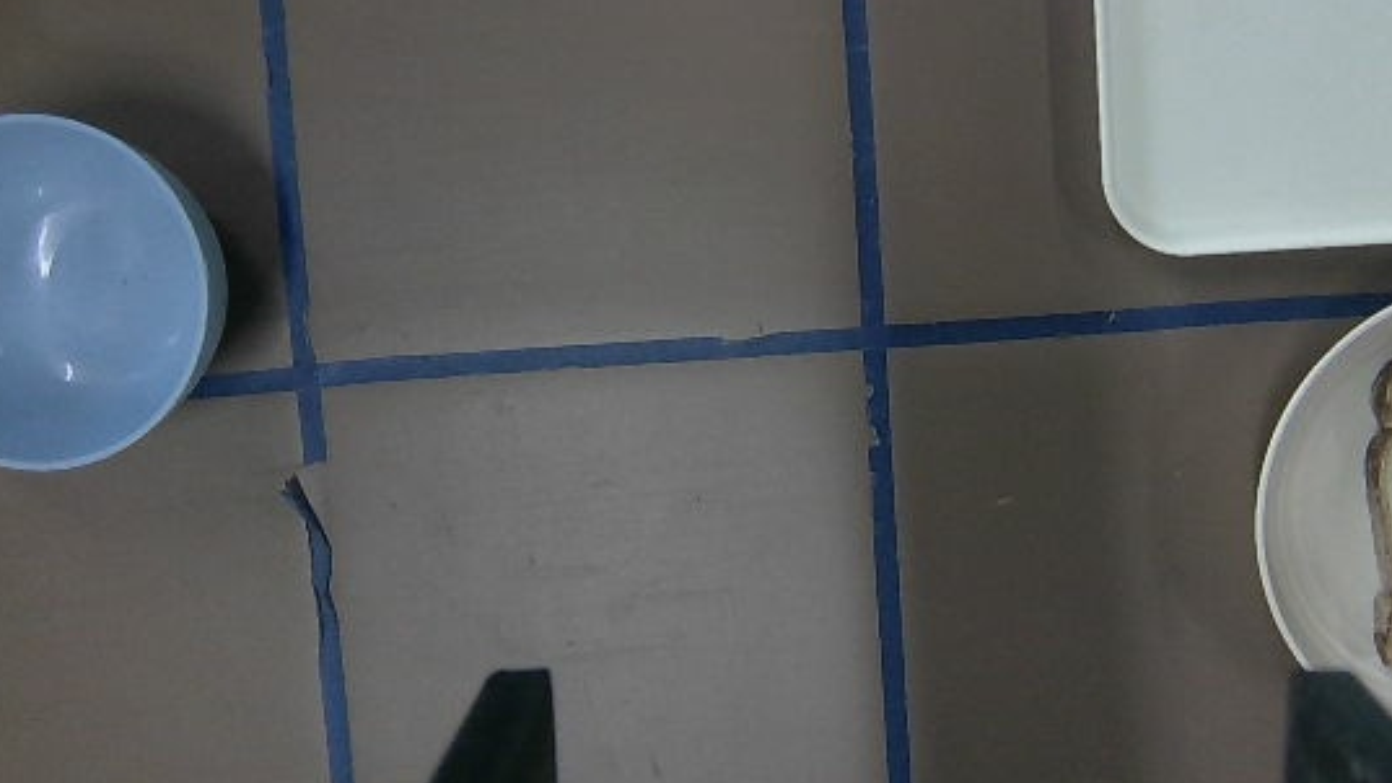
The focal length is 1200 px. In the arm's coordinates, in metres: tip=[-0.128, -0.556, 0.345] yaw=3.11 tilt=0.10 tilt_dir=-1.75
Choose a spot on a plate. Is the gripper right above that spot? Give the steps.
Plate: at (1307, 525)
Where the gripper would land: (844, 390)
Gap right in the picture ≈ 0.193 m
Gap up in the picture ≈ -0.062 m
Picture right, in the arm's axes = (cos(yaw), sin(yaw)) = (cos(3.11), sin(3.11)) = (-1.000, 0.032)
Picture up, in the arm's axes = (-sin(yaw), cos(yaw)) = (-0.032, -1.000)
Move = gap right * picture right + gap up * picture up = 0.193 * (-1.000, 0.032) + (-0.062) * (-0.032, -1.000) = (-0.191, 0.068) m
New position = tip + move = (-0.128, -0.556) + (-0.191, 0.068) = (-0.319, -0.488) m
Length of the move = sqrt((-0.191)^2 + 0.068^2) = 0.203 m
Lined up (within 0.02 m)? 0.203 >= 0.02, so no
